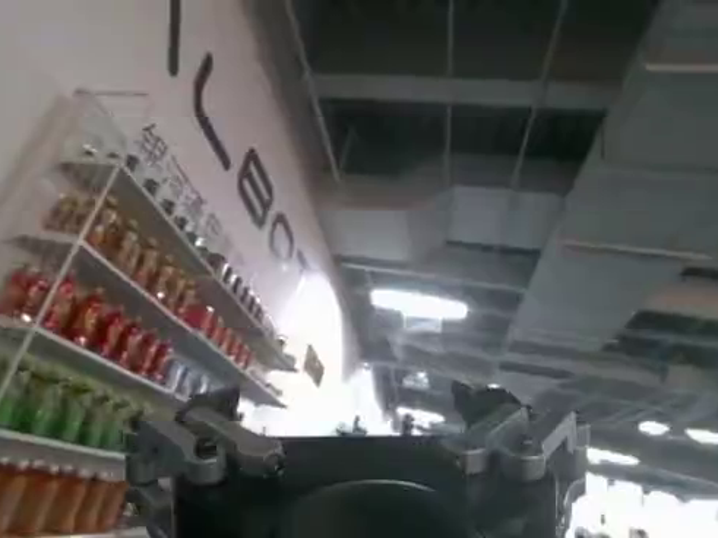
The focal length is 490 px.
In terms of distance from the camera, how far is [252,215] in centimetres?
372.4

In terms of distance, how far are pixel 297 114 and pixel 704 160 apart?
120.86 inches

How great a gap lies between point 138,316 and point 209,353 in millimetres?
571

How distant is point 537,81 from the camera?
11.281 ft

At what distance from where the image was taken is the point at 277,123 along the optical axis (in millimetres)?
4003

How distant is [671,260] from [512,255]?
6.308 feet

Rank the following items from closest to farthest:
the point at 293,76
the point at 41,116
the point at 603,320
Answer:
the point at 41,116 < the point at 293,76 < the point at 603,320

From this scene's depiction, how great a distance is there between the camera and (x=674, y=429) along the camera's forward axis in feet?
21.938

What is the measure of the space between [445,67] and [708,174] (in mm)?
1837

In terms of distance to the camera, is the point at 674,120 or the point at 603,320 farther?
the point at 603,320

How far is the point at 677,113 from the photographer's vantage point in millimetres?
2643

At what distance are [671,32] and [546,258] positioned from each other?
8.794ft

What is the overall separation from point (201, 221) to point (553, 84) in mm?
2552

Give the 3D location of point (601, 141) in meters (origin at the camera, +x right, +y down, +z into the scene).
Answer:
(1.477, -0.780, 3.059)

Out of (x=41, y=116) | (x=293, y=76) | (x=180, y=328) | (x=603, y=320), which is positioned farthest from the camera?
(x=603, y=320)

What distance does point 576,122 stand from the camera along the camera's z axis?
4191mm

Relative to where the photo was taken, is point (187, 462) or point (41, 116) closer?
point (187, 462)

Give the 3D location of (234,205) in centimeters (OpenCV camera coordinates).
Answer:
(-89.3, -45.3, 342.4)

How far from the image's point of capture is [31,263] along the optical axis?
165.8 centimetres

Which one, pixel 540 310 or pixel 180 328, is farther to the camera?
pixel 540 310

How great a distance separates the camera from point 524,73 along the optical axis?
11.403 feet

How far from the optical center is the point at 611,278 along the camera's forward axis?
4679 millimetres

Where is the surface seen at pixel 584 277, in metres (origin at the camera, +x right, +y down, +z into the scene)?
(2.171, 0.080, 4.822)
